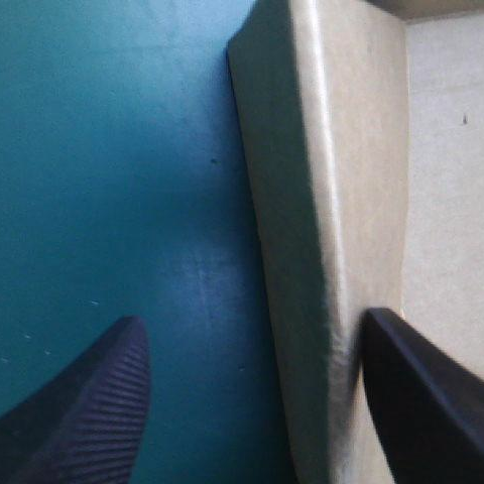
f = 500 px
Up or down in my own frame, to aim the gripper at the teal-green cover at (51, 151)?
up
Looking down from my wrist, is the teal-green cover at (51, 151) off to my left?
yes
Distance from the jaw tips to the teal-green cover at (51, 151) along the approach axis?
3 in
